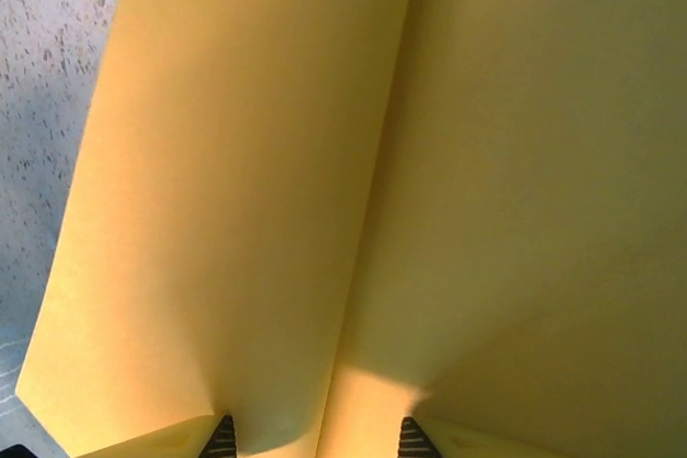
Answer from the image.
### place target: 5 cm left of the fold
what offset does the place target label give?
5 cm

### How far should you strafe to line up with the paper sheet located at <234, 199>, in cm?
1.6 left

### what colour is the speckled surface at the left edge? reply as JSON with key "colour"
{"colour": "grey"}

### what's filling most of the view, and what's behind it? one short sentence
Large yellow, paper-like panels fill most of the view, with a speckled surface behind them at the left.

### Forward gap along the gripper's axis between gripper tips and the paper sheet located at <234, 199>, in cm? Just the number.
1.9

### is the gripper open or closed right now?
Open, jaws apart

